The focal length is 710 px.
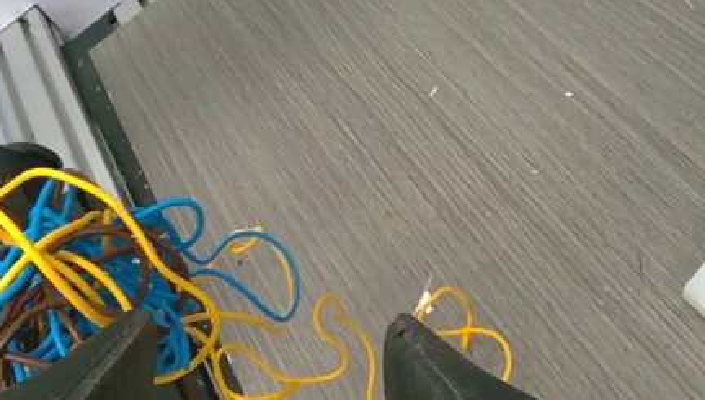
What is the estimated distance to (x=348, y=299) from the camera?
1.153 feet

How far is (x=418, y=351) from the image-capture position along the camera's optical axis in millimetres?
118

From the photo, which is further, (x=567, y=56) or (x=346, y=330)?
(x=567, y=56)

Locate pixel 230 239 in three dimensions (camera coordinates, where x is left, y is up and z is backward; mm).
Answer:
(69, -22, -392)

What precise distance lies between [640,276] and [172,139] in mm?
281

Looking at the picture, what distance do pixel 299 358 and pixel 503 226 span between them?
117 millimetres

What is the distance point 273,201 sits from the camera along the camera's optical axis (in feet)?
1.299

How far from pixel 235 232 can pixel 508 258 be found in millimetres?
149

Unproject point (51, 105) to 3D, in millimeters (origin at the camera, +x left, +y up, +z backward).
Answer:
(221, 70, -502)

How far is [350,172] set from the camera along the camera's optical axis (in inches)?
15.24

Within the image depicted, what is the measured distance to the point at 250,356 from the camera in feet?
1.161

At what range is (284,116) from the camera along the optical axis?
0.422 meters

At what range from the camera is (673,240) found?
1.034 feet

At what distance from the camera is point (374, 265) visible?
0.356m

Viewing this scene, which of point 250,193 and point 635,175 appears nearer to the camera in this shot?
point 635,175

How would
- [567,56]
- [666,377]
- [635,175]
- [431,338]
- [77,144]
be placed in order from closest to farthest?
[431,338] → [666,377] → [635,175] → [567,56] → [77,144]

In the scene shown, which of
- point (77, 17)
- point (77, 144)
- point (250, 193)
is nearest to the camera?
point (250, 193)

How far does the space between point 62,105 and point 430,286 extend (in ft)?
1.028

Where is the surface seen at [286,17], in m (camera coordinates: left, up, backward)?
(0.044, 0.117, -0.461)

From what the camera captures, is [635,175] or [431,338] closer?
[431,338]

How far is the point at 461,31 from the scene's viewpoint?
1.338 feet

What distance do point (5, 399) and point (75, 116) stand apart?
433mm

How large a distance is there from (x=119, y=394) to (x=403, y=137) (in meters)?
0.288
